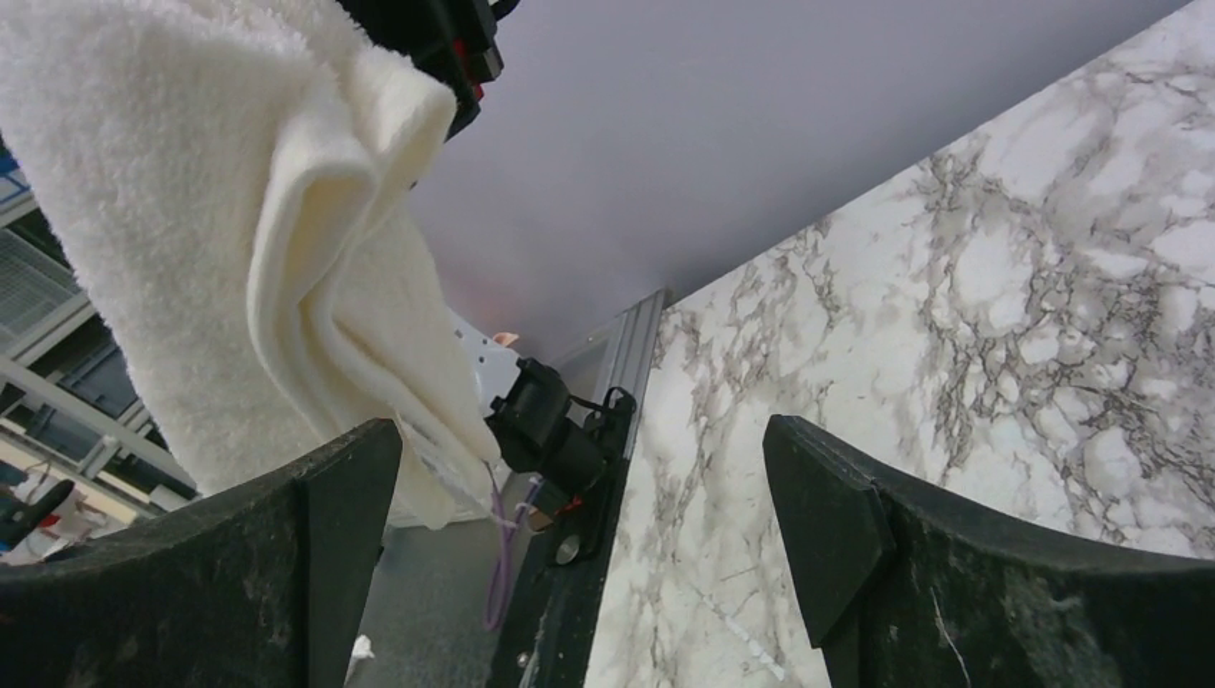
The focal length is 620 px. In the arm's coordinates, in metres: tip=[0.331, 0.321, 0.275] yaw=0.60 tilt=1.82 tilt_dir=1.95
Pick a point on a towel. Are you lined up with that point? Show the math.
Towel: pixel (225, 135)
Going straight down, the gripper lands at: (583, 424)
Offset right in the image ≈ -0.004 m
Offset up in the image ≈ -0.002 m
Image right, in the arm's axes = (cos(yaw), sin(yaw)) = (cos(0.60), sin(0.60)) = (0.825, 0.565)
Image up, in the arm's axes = (-sin(yaw), cos(yaw)) = (-0.565, 0.825)
Move = offset right · image right + offset up · image up = -0.004 · (0.825, 0.565) + (-0.002) · (-0.565, 0.825) = (-0.002, -0.004) m
New position = tip + move = (0.331, 0.321) + (-0.002, -0.004) = (0.329, 0.317) m
Distance to move = √((-0.002)² + (-0.004)²) = 0.004 m
Lined up (within 0.02 m)? 0.004 < 0.02, so yes
